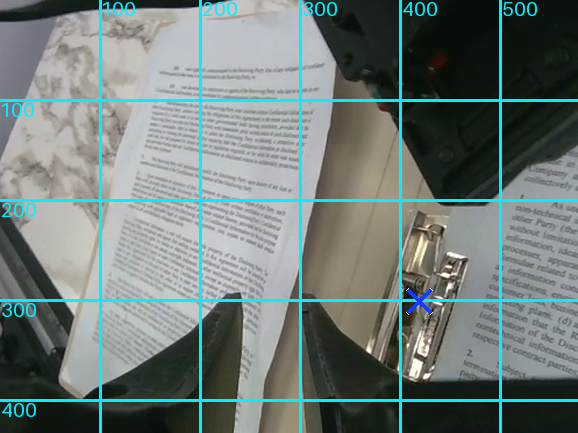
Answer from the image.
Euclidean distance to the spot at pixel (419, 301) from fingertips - 91 millimetres
